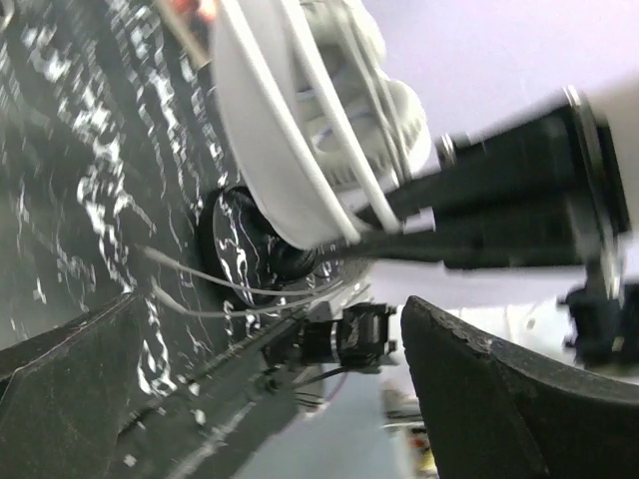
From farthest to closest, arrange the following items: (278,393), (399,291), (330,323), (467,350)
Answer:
(399,291) → (330,323) → (278,393) → (467,350)

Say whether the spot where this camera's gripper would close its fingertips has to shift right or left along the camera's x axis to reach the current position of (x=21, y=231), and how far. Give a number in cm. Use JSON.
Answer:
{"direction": "left", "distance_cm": 21.3}

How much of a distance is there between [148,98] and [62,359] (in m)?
0.43

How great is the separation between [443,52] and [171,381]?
66.6 centimetres

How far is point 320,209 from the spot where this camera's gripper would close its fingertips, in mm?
63

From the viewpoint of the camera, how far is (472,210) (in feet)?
0.66

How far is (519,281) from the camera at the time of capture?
2.556 feet

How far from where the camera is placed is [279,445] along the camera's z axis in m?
0.55

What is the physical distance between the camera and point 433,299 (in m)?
0.85

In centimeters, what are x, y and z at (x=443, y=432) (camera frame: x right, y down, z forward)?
(3.1, 4.8, 11.0)

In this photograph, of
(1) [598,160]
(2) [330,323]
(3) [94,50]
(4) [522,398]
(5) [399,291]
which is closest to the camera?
(4) [522,398]

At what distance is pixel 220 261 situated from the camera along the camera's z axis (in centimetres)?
48.7

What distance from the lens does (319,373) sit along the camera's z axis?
66.8 centimetres

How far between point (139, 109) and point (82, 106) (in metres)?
0.07

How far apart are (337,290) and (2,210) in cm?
55.7

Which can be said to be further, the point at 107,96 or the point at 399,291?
the point at 399,291

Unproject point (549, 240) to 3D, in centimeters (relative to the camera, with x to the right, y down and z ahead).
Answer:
(9.0, 0.1, 17.9)

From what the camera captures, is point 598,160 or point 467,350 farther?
point 598,160

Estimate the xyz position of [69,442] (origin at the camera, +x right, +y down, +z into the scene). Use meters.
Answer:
(-0.055, 0.045, 0.089)

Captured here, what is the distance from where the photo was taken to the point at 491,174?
190 mm

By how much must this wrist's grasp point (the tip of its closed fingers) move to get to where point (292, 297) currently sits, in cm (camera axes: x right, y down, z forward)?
(-2.4, 6.6, 48.3)

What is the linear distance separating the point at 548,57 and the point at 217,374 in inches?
26.32

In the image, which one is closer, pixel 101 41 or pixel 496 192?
pixel 496 192

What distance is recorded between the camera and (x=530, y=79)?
707 millimetres

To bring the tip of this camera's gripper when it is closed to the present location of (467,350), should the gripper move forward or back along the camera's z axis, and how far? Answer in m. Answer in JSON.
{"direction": "back", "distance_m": 0.051}

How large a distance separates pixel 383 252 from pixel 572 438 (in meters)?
0.15

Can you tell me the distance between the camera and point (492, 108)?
73.5 cm
